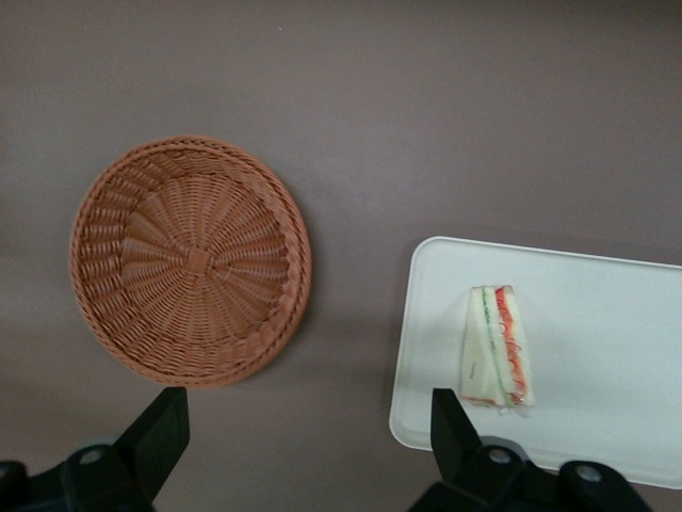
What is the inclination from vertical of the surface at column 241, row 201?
83 degrees
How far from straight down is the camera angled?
6 degrees
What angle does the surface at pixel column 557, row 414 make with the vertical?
90 degrees
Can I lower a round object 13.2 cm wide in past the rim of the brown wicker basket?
yes
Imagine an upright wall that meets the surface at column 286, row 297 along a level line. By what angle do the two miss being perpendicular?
57 degrees
